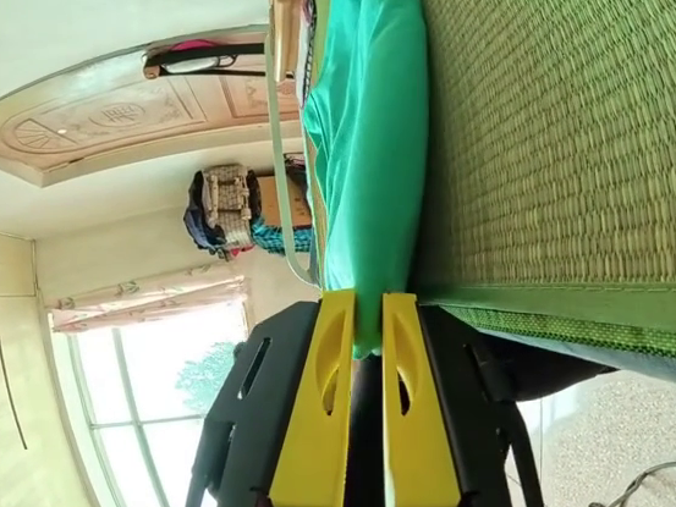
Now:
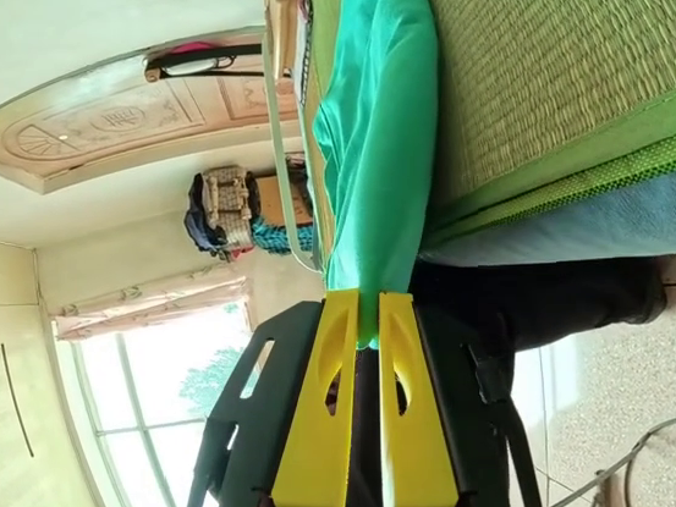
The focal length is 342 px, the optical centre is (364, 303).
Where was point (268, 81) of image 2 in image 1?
[269, 80]
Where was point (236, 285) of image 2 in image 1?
[234, 284]
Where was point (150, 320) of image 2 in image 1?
[147, 316]
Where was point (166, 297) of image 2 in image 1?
[164, 293]
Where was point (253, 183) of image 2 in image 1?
[254, 183]
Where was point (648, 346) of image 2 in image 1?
[652, 387]
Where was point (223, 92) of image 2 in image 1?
[225, 90]
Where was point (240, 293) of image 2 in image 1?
[238, 292]
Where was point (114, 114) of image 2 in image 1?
[113, 109]
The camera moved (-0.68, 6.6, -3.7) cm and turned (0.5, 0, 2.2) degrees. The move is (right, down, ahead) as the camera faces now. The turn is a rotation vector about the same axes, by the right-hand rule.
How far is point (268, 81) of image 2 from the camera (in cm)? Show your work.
In image 1: (269, 80)
Lens distortion: too large to triangulate
Estimated depth ≈ 103.2 cm
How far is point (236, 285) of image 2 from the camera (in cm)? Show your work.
In image 1: (234, 284)
Lens distortion: small
Corrected for the turn = (234, 284) rotated by (-0.5, 0, -2.2) degrees = (233, 292)
Shift in y = 292 - 285 = 7 px, too small to triangulate
Estimated depth ≈ 305.5 cm
